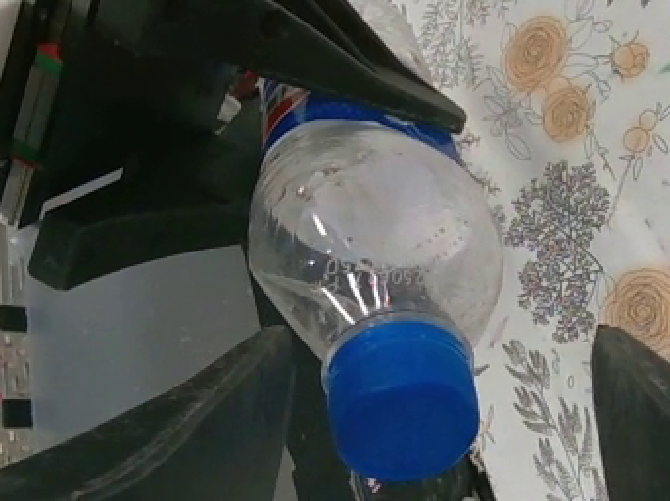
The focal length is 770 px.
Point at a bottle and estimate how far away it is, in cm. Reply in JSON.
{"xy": [373, 229], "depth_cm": 17.4}
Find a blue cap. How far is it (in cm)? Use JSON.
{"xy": [402, 402], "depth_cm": 14.7}
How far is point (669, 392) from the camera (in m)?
0.106
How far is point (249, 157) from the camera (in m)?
0.253
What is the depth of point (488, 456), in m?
0.368
